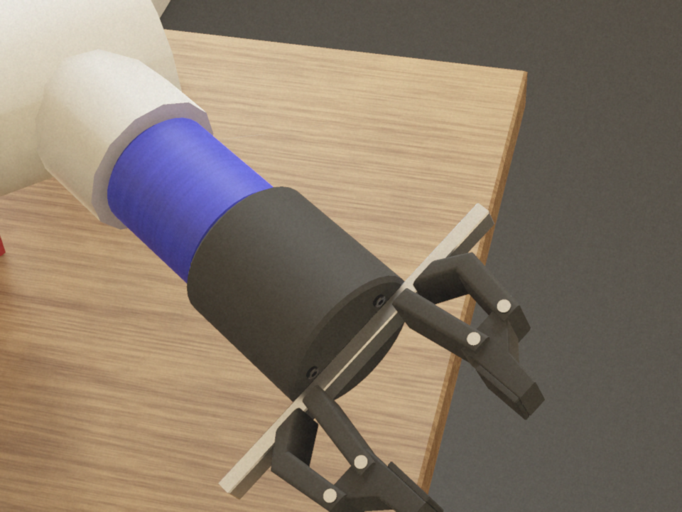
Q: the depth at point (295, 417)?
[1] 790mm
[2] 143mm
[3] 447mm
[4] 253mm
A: [3] 447mm
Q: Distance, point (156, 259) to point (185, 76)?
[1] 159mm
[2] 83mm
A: [1] 159mm
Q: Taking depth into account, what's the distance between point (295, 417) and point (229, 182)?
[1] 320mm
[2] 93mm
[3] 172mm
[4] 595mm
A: [2] 93mm
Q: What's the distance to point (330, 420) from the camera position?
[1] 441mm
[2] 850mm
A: [1] 441mm
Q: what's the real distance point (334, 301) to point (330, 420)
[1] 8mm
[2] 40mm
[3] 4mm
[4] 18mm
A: [2] 40mm
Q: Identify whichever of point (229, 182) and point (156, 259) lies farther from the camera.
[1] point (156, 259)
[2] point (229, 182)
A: [1] point (156, 259)
